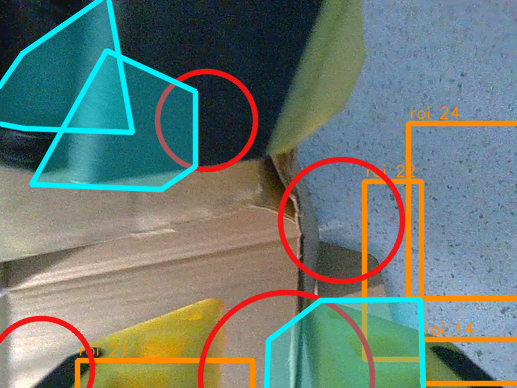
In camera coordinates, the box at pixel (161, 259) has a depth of 25.5 cm.
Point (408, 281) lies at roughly 21.4 cm from the camera.
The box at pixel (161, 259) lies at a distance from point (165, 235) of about 1.9 cm.
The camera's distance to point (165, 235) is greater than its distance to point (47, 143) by 20.3 cm.
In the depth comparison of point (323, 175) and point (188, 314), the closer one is point (188, 314).
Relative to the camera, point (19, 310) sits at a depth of 27.4 cm.
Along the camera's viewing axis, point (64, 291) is 26.8 cm out.
